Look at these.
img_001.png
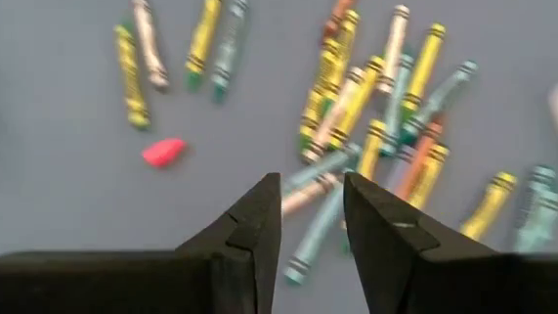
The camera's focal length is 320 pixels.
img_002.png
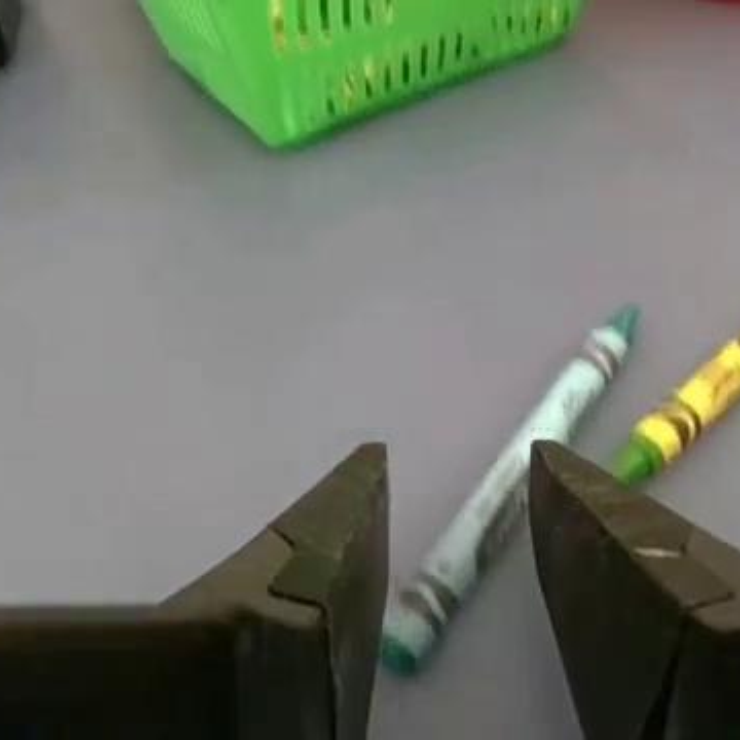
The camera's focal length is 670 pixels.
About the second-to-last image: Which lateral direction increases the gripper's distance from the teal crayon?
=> left
